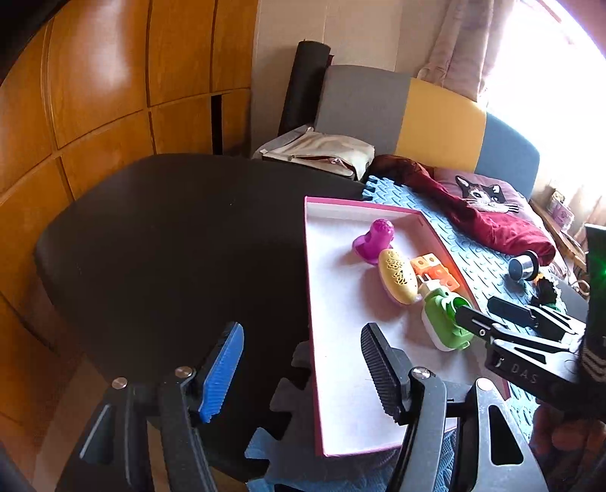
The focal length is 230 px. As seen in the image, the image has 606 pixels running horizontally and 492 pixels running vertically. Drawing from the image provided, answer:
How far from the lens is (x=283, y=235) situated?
0.319 m

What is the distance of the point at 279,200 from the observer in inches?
15.34

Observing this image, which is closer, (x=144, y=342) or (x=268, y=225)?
(x=144, y=342)

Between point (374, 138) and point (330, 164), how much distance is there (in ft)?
1.559

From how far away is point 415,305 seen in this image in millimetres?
231

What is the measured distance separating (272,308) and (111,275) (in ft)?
0.773

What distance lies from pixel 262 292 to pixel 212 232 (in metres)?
0.136

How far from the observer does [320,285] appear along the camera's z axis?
9.43 inches

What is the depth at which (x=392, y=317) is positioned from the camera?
0.219 m

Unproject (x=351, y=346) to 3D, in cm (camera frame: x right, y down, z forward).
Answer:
(4.4, 7.3, 19.3)

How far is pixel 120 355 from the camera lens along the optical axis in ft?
0.561

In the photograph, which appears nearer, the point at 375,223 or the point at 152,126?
the point at 375,223

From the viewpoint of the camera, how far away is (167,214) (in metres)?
0.349

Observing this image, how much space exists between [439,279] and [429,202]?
0.271 meters

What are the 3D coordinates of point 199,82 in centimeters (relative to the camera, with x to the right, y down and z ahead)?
(-45.0, -80.7, 72.1)

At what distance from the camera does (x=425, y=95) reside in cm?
68.3

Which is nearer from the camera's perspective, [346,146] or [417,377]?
[417,377]

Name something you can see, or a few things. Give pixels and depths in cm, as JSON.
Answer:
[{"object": "dark round table", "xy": [171, 246], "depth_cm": 29.2}, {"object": "purple perforated toy", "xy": [373, 240], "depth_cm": 26.8}, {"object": "yellow oval case", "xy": [398, 276], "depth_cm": 22.0}, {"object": "pink-rimmed white tray", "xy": [341, 397], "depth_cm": 16.0}]
